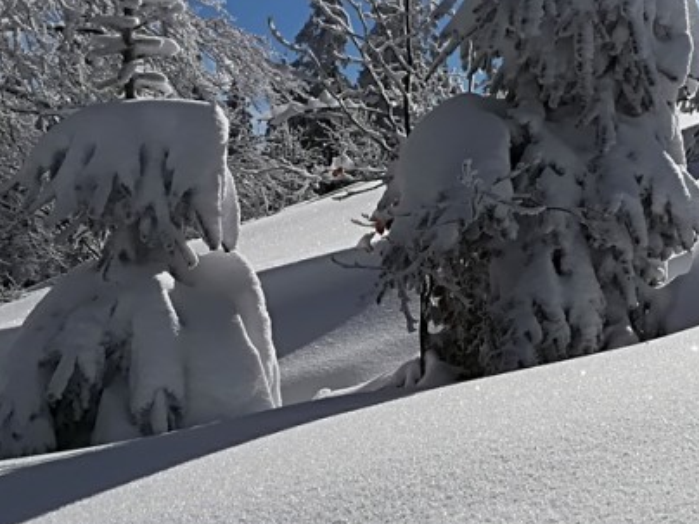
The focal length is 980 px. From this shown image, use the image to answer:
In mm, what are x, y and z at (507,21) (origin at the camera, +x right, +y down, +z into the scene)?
(1074, -1637, 6508)

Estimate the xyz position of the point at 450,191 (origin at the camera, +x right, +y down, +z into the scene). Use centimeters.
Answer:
(67, -47, 646)

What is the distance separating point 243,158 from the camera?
10581mm

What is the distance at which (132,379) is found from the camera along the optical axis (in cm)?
663

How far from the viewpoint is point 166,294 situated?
6960mm

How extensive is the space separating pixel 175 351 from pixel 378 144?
383 cm

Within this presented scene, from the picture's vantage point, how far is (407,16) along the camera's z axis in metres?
9.14

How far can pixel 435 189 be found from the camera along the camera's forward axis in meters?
6.52

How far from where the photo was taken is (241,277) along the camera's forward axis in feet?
23.6

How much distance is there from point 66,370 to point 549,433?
4.46 meters

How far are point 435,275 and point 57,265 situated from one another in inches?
268

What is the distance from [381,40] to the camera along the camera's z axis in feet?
32.0

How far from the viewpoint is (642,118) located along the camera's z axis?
6.75 meters

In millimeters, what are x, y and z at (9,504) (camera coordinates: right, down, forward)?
(-1213, 862, 3830)

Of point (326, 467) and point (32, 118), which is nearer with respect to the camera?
point (326, 467)

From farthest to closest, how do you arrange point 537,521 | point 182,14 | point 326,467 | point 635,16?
point 182,14 → point 635,16 → point 326,467 → point 537,521

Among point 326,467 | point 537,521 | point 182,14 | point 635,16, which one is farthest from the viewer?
point 182,14

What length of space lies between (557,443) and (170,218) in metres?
4.29

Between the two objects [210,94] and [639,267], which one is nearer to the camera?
[639,267]

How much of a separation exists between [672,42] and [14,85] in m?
6.77

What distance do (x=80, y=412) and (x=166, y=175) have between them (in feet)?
5.34

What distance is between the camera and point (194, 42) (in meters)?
10.0

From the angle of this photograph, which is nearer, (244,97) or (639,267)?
(639,267)
